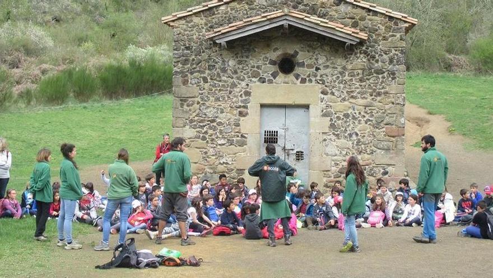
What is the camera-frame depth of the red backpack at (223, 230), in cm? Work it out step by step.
Edge pixels: (212, 231), (232, 231)
True span across the view: about 35.9 cm
Apparent span = 232 - 212 = 20 px
Focal length: about 750 px
Distance from the camera = focal length * true span / apparent span = 750 * 35.9 / 20 = 1346.2 cm
